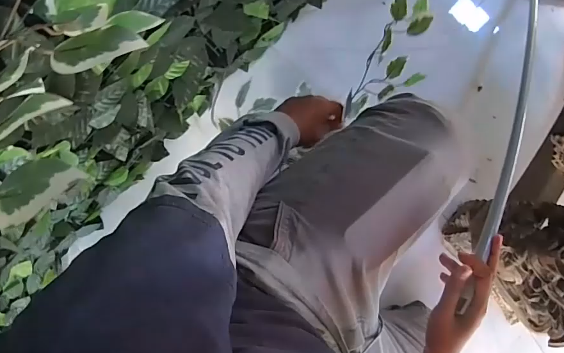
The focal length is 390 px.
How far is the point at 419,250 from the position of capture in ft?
2.459

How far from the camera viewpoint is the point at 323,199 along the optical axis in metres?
0.425

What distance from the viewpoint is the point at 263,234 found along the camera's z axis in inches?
16.66

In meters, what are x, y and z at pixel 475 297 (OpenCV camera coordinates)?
(0.230, 0.131, 0.403)

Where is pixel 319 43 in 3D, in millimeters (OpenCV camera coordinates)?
(88, -282, 811)

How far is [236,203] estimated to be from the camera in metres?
0.389

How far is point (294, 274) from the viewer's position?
39.9cm

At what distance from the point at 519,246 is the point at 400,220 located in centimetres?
20.2

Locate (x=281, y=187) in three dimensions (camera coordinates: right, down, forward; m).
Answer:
(-0.001, 0.013, 0.444)

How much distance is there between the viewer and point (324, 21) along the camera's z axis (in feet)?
2.639

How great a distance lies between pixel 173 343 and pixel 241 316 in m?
0.206

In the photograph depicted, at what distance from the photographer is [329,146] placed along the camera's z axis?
0.453m

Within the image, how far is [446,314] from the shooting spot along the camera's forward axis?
406mm

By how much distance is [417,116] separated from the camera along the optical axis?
0.465m

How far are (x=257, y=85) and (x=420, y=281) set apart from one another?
0.506 meters
